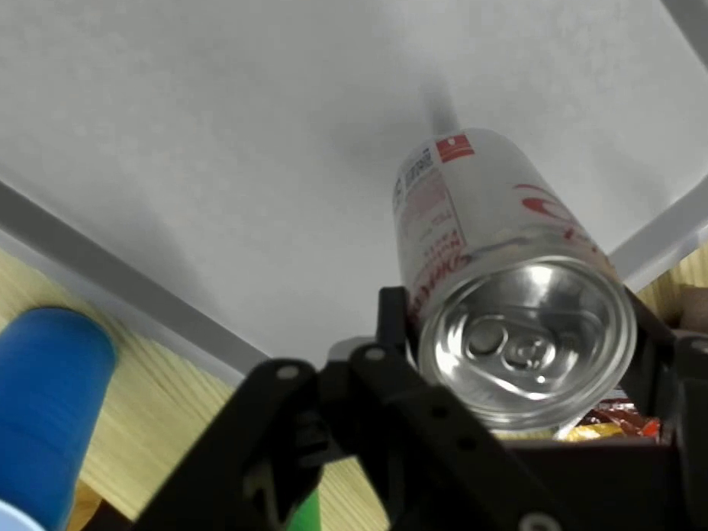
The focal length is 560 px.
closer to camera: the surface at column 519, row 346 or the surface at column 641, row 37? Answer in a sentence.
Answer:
That would be the surface at column 519, row 346.
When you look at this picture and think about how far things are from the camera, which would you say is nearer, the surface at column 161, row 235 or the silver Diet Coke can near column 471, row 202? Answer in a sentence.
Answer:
The silver Diet Coke can near column 471, row 202 is in front.
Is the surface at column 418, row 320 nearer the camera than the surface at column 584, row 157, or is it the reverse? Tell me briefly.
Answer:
The surface at column 418, row 320.
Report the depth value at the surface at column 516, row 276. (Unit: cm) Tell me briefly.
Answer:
Depth: 13.4 centimeters.
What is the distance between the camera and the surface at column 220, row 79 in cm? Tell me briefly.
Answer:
Close to 24.7 centimeters.
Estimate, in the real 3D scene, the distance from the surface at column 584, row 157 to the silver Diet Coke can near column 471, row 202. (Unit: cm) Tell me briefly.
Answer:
Around 14.0 centimeters.
